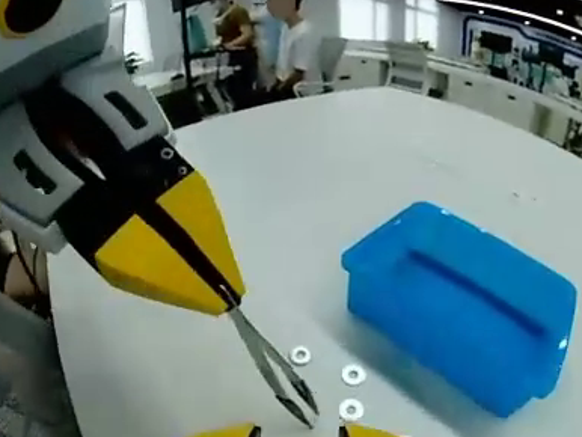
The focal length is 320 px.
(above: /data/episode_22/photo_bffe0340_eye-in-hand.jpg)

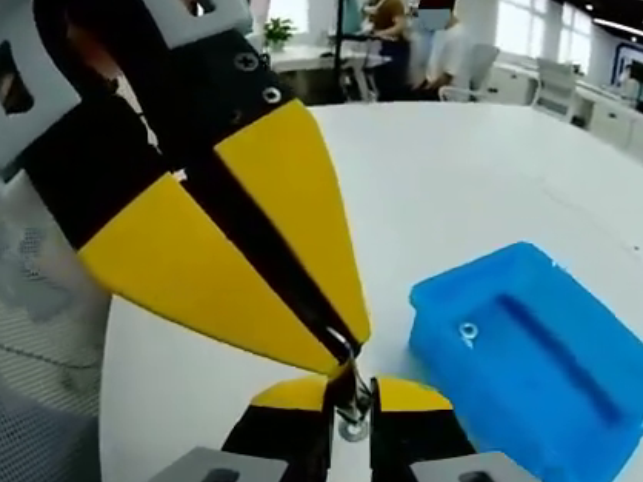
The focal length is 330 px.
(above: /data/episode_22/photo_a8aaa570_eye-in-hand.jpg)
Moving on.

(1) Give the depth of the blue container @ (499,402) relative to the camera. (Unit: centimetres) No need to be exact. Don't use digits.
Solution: fourteen centimetres
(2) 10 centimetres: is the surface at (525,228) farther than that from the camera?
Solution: yes
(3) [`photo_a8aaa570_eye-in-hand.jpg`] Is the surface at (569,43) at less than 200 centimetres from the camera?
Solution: no
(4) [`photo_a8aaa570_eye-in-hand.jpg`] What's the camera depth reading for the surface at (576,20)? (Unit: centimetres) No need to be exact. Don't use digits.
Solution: three hundred twenty-eight centimetres
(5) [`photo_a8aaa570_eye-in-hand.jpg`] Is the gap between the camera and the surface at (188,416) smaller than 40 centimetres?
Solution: yes
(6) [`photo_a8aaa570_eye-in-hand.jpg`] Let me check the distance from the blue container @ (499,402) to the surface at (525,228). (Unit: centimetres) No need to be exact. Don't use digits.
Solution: twenty-seven centimetres
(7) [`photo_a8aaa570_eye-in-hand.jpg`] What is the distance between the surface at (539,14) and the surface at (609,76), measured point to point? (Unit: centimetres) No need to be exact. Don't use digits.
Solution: one hundred eighty-seven centimetres
